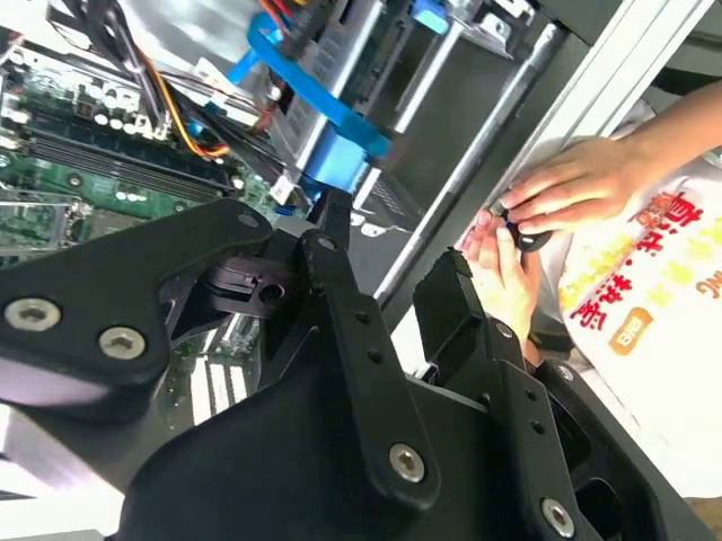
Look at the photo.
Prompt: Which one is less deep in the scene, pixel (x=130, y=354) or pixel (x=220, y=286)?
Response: Pixel (x=130, y=354)

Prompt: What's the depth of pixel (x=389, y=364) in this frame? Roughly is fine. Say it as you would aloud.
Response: Eight centimetres

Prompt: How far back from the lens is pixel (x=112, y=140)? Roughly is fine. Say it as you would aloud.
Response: Thirty centimetres

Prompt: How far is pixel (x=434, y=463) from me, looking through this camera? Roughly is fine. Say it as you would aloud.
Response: Six centimetres

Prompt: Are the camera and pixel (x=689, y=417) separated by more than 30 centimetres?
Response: Yes

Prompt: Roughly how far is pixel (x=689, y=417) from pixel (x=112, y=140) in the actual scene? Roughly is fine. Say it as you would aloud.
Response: Sixty-nine centimetres

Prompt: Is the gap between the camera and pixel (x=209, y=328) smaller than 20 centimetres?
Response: Yes

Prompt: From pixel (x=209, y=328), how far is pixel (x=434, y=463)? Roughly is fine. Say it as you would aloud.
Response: Six centimetres

